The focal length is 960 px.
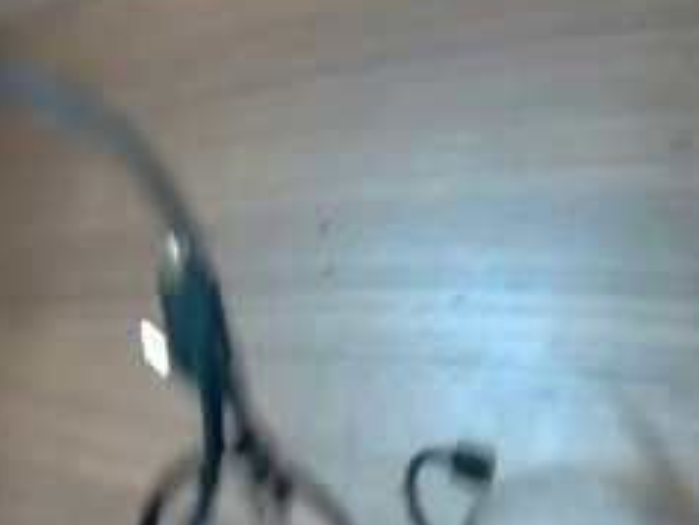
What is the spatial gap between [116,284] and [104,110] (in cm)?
15.4

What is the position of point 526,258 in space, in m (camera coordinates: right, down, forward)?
(0.092, -0.002, 0.487)

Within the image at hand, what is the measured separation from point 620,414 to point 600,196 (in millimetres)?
110

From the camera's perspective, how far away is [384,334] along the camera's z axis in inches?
21.23

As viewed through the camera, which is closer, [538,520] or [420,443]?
[538,520]

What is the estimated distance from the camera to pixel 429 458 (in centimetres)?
49.7

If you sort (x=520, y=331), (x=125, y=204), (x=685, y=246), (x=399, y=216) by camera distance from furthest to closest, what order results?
(x=125, y=204) > (x=399, y=216) > (x=520, y=331) > (x=685, y=246)

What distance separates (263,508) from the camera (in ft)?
1.88

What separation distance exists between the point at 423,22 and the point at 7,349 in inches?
17.72

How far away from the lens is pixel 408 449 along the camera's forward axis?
0.51 meters

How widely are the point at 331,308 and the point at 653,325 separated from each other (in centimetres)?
20.9

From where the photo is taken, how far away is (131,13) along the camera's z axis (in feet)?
2.66

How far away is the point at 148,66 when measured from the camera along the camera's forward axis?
0.78 metres

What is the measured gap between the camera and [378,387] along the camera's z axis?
533 millimetres

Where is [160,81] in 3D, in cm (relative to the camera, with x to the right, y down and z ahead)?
(-13.6, -13.3, 75.8)

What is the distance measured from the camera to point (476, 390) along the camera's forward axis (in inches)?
19.18

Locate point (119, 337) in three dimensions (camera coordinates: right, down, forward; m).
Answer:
(-0.161, 0.055, 0.714)

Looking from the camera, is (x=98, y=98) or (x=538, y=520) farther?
(x=98, y=98)

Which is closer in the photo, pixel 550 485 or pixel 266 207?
pixel 550 485

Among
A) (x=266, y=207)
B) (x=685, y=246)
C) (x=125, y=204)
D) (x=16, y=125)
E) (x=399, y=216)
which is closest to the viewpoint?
(x=685, y=246)

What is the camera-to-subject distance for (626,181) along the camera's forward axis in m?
0.46

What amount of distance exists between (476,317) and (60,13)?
0.56m

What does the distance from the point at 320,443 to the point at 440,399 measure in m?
0.09
